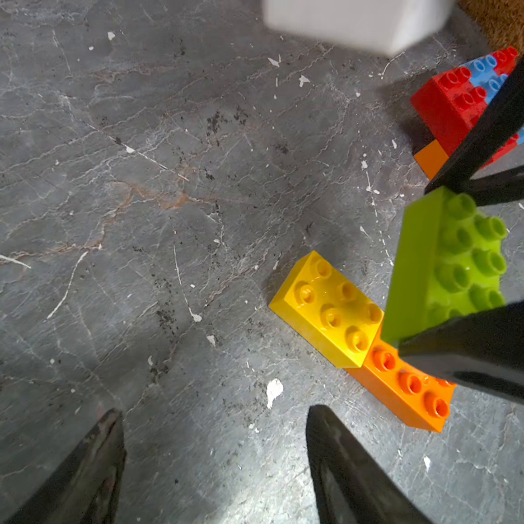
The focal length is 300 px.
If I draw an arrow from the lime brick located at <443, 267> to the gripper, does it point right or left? left
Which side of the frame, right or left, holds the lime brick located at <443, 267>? right
